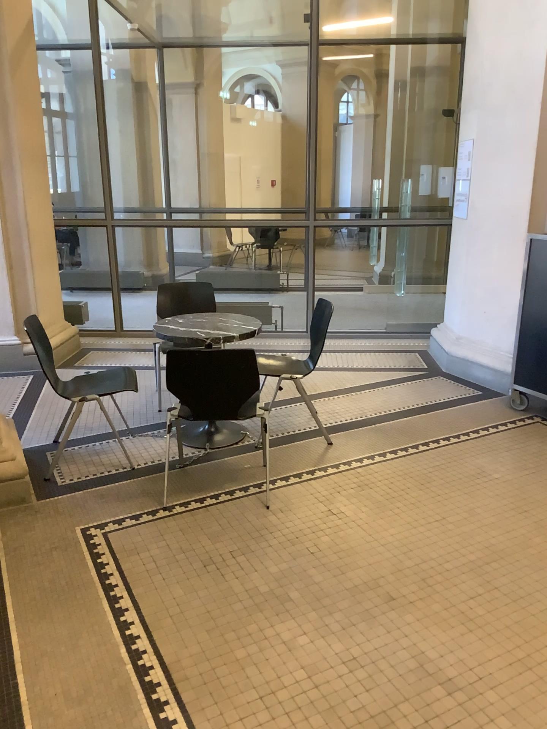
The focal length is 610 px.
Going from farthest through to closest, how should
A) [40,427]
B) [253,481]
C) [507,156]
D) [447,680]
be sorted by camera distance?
[507,156] > [40,427] > [253,481] > [447,680]

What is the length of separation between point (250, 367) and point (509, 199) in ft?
8.66

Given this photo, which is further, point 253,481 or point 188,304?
point 188,304

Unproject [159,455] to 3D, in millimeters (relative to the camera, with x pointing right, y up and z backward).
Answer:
(-649, -571, -3486)

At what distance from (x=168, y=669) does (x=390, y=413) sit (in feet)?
8.18

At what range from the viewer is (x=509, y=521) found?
2.79m

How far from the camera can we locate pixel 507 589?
233 centimetres

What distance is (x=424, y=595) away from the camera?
7.58 feet

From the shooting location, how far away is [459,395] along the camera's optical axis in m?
4.42

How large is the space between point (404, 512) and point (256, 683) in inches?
48.1

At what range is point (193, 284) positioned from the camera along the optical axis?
178 inches

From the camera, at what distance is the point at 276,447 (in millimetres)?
3609

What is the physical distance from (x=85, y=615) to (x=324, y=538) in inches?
41.0

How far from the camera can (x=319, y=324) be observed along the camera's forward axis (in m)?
3.60

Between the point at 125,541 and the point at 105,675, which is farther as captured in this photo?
the point at 125,541

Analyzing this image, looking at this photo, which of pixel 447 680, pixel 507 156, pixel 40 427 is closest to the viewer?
pixel 447 680

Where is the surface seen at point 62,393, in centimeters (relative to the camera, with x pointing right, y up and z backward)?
(-117, -20, -338)

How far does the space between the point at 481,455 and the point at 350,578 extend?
56.2 inches

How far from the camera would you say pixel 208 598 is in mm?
2301

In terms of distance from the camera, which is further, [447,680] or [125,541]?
[125,541]

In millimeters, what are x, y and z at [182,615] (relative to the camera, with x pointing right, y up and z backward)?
(-328, -944, -2211)

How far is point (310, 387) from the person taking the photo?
460 centimetres

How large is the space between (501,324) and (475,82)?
175 cm
